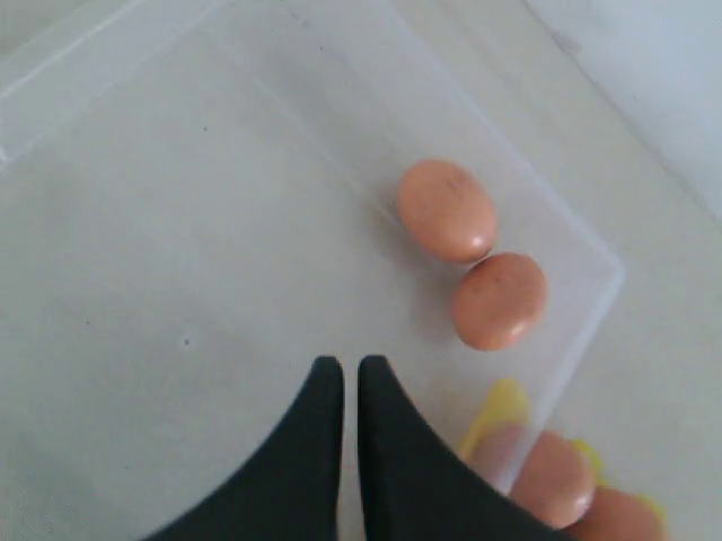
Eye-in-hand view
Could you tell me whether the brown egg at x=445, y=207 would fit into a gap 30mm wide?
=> No
